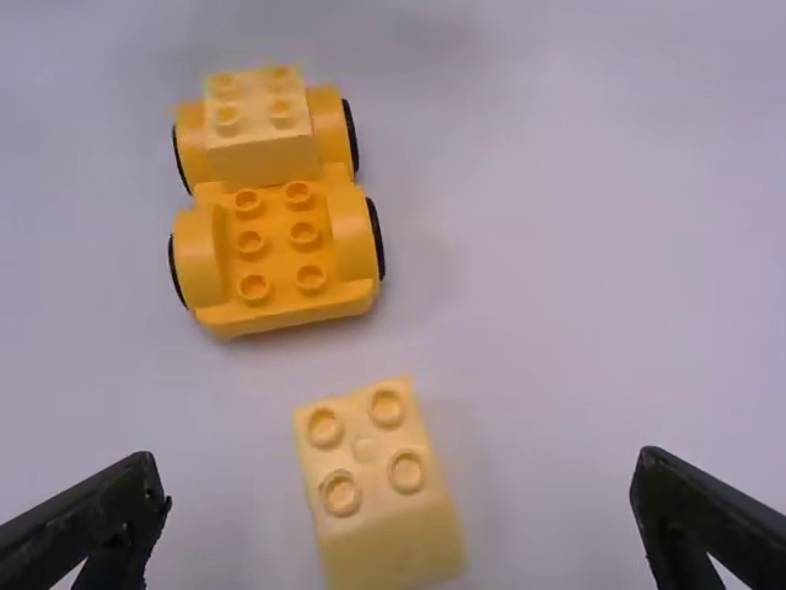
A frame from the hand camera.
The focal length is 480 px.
Centering the claw on the loose yellow block at (385, 521) means moving it 0 cm left and 2 cm down.
